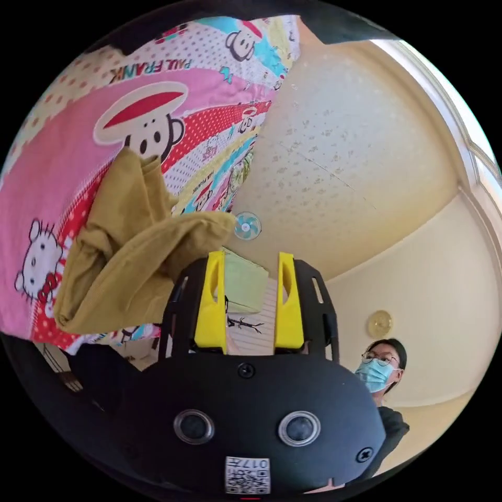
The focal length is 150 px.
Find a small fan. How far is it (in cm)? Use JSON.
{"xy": [247, 226], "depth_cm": 180.5}
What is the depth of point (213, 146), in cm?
45.5
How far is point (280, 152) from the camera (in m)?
1.248
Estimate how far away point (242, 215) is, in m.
1.787
